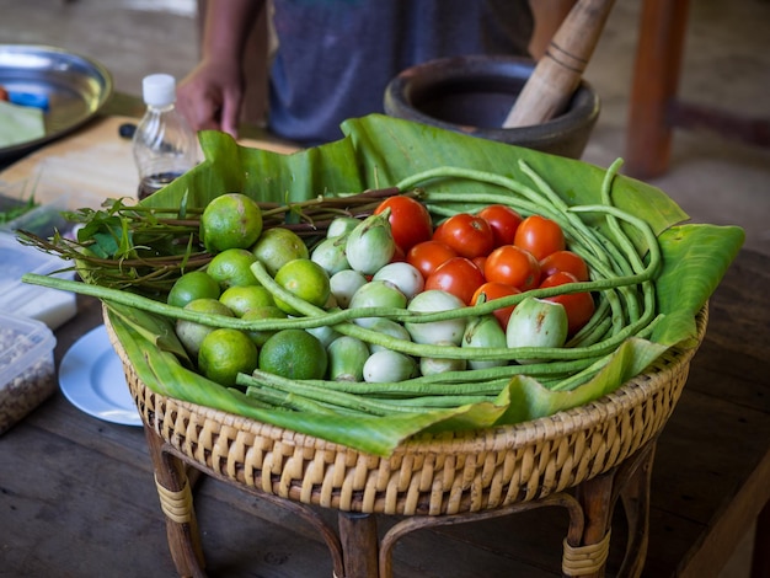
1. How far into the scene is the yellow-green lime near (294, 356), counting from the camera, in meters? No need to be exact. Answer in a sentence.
In this image, the depth of the yellow-green lime near (294, 356) is roughly 0.95m.
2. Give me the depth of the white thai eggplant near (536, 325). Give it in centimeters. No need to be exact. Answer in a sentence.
The distance from the camera to the white thai eggplant near (536, 325) is 96cm.
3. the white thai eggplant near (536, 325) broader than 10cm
no
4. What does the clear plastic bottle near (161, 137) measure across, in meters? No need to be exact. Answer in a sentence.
The clear plastic bottle near (161, 137) is roughly 0.07m across.
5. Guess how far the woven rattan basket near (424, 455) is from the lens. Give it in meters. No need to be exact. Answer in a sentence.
The woven rattan basket near (424, 455) has a depth from the camera of 0.87m.
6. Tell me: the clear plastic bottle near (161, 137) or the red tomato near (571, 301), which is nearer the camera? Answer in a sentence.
From the camera's viewpoint, the closer of the clear plastic bottle near (161, 137) and the red tomato near (571, 301) is the red tomato.
